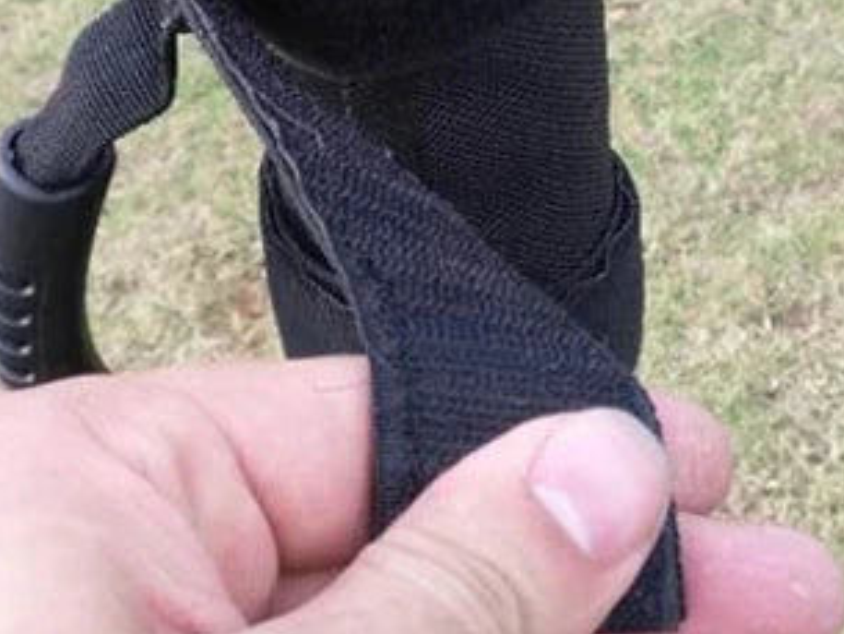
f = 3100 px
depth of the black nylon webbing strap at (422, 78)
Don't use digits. forty-eight centimetres
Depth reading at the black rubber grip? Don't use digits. fifty-six centimetres
